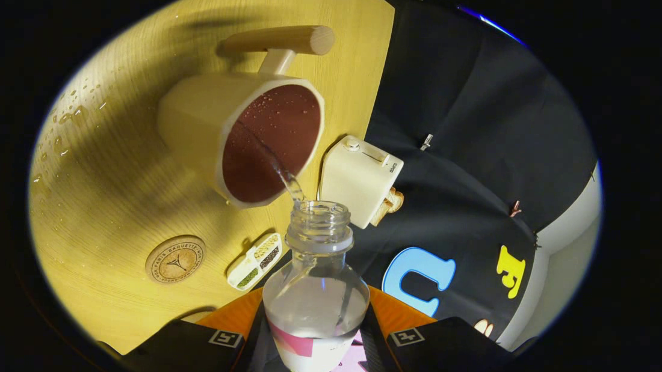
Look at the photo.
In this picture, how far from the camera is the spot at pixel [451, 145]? 88.6 centimeters
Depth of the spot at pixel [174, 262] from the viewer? 16.6 centimeters
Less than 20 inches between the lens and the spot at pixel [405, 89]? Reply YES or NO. NO
